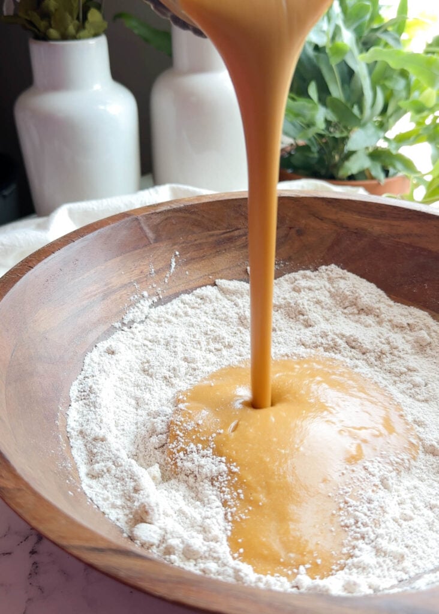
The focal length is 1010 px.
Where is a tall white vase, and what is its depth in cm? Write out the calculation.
Pixel: (77, 126)
Edges: (68, 41), (84, 199)
Apparent size = sqrt((84 - 68)**2 + (199 - 41)**2) = 159 px
True size ~ 18.3 cm
Depth = focal length * true size / apparent size = 1010 * 18.3 / 159 = 116.2 cm
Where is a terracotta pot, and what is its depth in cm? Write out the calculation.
Pixel: (367, 184)
Edges: (279, 175), (409, 187)
Apparent size = sqrt((409 - 279)**2 + (187 - 175)**2) = 131 px
True size ~ 16.0 cm
Depth = focal length * true size / apparent size = 1010 * 16.0 / 131 = 123.4 cm
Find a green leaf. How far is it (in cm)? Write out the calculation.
Pixel: (147, 32)
Edges: (117, 13), (171, 48)
Apparent size = sqrt((171 - 117)**2 + (48 - 13)**2) = 64 px
True size ~ 8.1 cm
Depth = focal length * true size / apparent size = 1010 * 8.1 / 64 = 127.8 cm
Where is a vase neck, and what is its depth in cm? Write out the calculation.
Pixel: (70, 64)
Edges: (32, 65), (109, 62)
Apparent size = sqrt((109 - 32)**2 + (65 - 62)**2) = 77 px
True size ~ 8.8 cm
Depth = focal length * true size / apparent size = 1010 * 8.8 / 77 = 115.4 cm
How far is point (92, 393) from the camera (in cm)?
86.4
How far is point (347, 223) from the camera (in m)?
0.991
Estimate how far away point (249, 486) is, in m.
0.787
